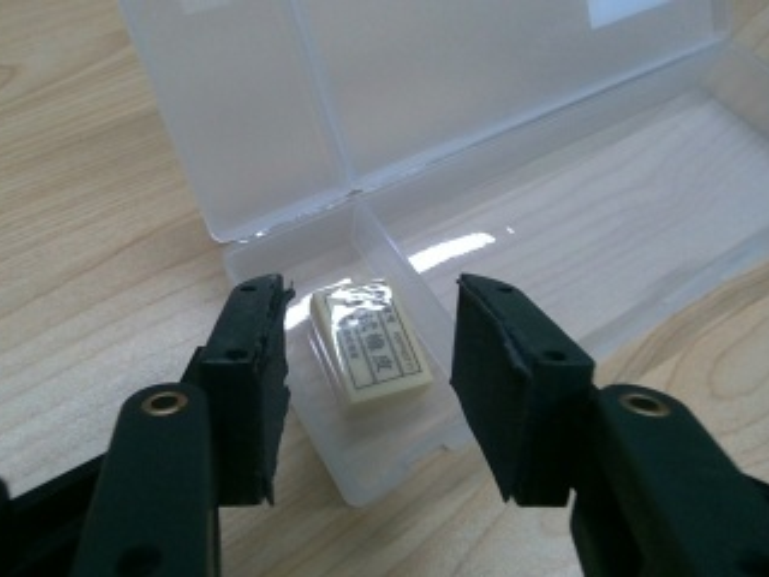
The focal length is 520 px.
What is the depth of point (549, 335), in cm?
7.8
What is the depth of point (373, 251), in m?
0.159
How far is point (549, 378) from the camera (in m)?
0.072
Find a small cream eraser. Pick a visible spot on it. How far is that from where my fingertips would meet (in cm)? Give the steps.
Where the fingertips would meet: at (364, 323), depth ≈ 11.4 cm
Small cream eraser: at (373, 354), depth ≈ 13.7 cm
Forward = object depth - fingertip depth = 13.7 - 11.4 = 2.3 cm
Right of the fingertips ≈ 0.4 cm
Down from the fingertips ≈ 1.0 cm
Total distance = sqrt(forward^2 + right^2 + down^2) = sqrt(2.3^2 + 0.4^2 + 1.0^2) = 2.5 cm
